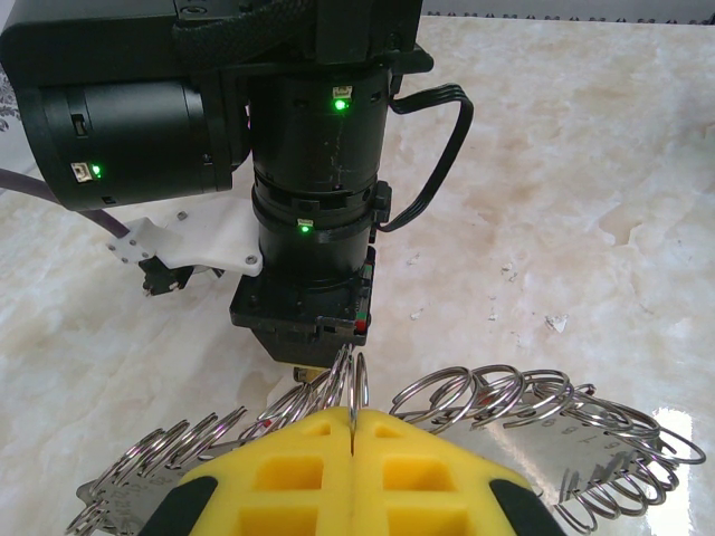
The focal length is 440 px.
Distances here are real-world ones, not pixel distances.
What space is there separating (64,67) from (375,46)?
93 mm

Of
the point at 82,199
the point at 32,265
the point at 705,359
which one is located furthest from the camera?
the point at 32,265

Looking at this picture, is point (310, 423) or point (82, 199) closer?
point (310, 423)

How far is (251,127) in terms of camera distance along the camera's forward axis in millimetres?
167

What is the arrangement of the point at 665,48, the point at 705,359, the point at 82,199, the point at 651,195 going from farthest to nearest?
the point at 665,48, the point at 651,195, the point at 705,359, the point at 82,199

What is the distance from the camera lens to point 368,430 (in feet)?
0.26

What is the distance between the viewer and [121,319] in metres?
0.36

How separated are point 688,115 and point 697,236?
0.527 ft

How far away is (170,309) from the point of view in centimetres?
36.2

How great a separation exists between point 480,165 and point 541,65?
0.20 meters

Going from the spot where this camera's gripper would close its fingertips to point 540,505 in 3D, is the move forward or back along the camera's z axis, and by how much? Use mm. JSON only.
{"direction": "back", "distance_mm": 36}

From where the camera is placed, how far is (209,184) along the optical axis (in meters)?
0.16

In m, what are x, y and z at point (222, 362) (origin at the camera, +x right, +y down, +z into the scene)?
(-0.094, 0.067, 0.324)

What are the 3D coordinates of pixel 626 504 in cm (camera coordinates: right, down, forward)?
(14.7, 12.3, 23.1)

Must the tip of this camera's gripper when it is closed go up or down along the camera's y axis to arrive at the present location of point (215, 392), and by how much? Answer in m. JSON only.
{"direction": "down", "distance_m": 0.051}

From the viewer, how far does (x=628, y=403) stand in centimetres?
26.2

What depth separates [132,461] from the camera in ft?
0.35

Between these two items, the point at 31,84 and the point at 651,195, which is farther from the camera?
the point at 651,195

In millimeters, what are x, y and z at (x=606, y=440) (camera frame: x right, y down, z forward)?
(62, 41, 105)

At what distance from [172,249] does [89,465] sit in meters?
0.17

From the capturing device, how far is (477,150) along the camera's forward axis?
42.9cm

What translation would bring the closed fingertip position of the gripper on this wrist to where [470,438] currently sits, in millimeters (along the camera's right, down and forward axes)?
(28, 5, 9)

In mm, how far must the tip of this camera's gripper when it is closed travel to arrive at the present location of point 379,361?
215

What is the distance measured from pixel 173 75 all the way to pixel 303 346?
15.0 cm

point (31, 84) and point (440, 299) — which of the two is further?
point (440, 299)

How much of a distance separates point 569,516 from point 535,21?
58.7 cm

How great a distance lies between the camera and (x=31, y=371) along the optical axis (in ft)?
1.13
